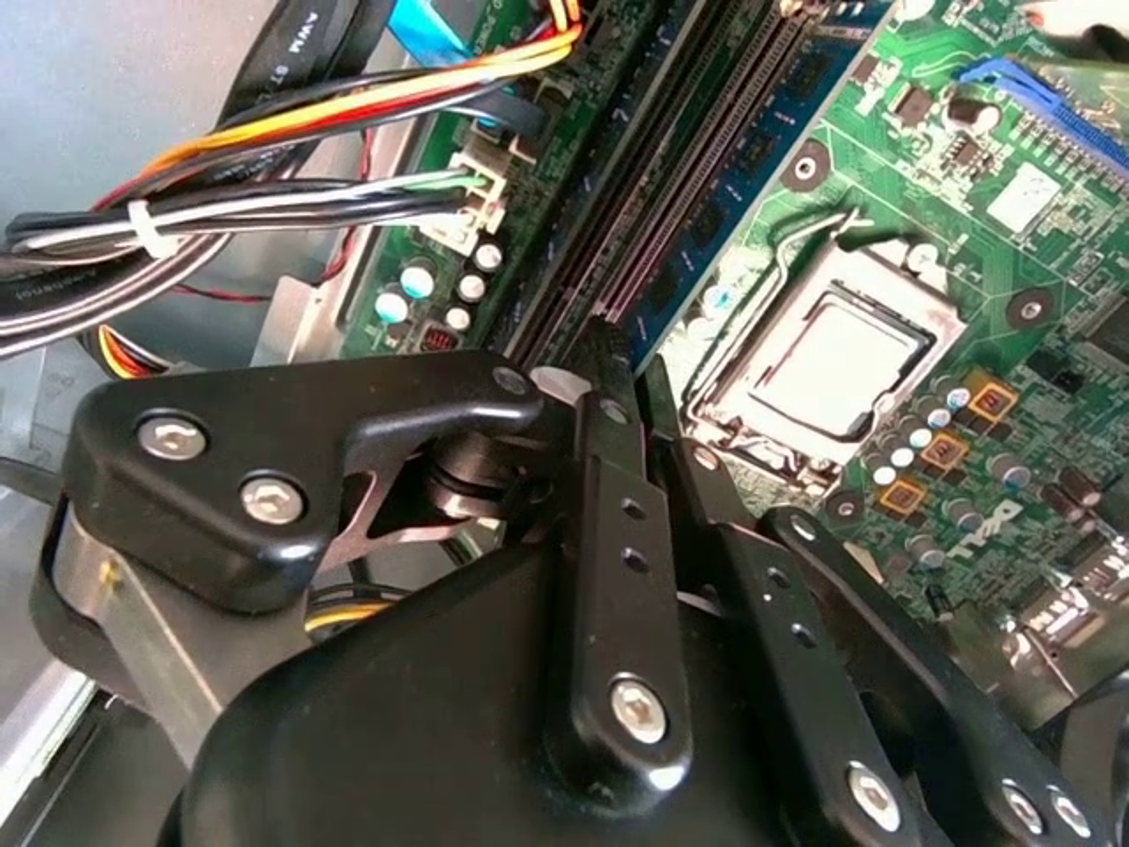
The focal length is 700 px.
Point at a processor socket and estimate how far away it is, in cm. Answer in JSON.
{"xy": [833, 353], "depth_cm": 18.2}
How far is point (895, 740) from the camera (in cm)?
9.8
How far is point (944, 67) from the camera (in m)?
0.15
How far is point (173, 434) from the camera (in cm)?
7.3
